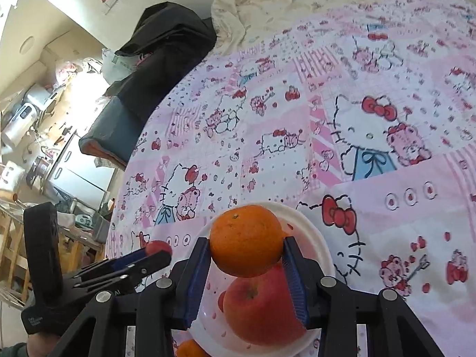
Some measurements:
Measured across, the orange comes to 4.2 centimetres.
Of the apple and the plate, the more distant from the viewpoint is the plate.
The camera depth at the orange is 10.5 centimetres.
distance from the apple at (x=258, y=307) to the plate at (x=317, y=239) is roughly 9.0 centimetres
